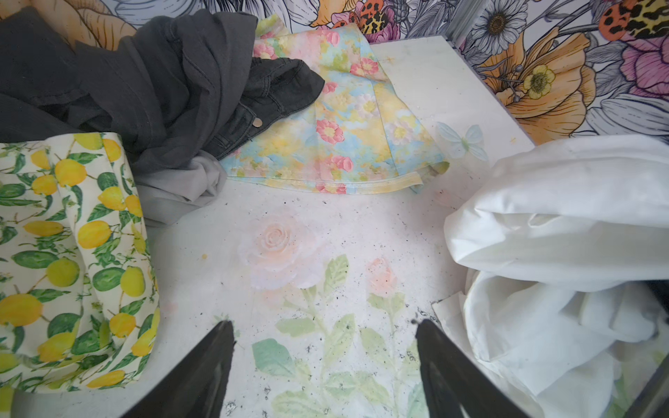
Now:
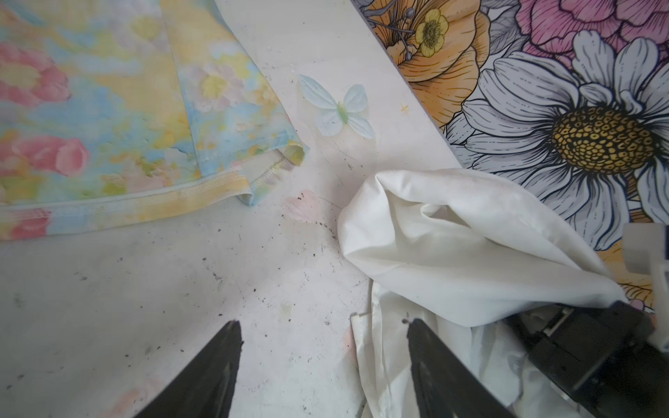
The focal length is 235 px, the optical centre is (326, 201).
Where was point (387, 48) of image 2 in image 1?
[496, 93]
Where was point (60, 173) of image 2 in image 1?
[345, 170]
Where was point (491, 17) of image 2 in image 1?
[596, 69]
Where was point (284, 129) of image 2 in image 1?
[439, 153]
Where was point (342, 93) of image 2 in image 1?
[464, 131]
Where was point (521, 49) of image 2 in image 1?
[627, 92]
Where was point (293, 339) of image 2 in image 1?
[441, 262]
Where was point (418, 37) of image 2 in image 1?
[526, 85]
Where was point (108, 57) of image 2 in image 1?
[355, 121]
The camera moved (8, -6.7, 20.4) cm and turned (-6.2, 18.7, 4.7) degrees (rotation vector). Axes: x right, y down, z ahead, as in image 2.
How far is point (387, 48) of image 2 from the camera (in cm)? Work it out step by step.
Match in image 1: (496, 93)
Lens distortion: small, but non-square pixels can throw off triangulation
Depth by eye ~ 48.3 cm
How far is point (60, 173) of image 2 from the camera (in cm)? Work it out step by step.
Match in image 1: (345, 170)
Lens distortion: small
Corrected for the turn = (345, 170) rotated by (6.2, -18.7, -4.7) degrees = (263, 144)
Disparity in x = 263 - 60 = 203 px
Pixels from centre = 263 - 326 = -63 px
Depth = (focal length * move right - pixels from centre * move ahead) / disparity = (235 * 8 - (-63) * 20.4) / 203 = (1880 - (-1285.2)) / 203 = 3165.2 / 203 = 15.6 cm
